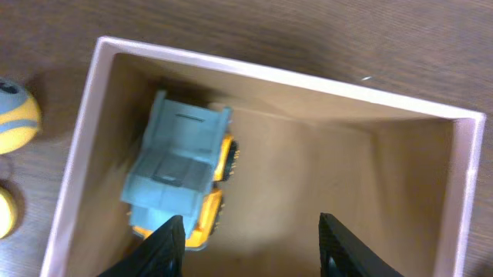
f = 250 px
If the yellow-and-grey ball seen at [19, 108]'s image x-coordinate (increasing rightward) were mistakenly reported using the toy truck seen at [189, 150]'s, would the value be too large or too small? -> too large
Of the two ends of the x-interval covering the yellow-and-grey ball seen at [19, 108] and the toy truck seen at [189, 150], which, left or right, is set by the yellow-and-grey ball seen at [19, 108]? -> left
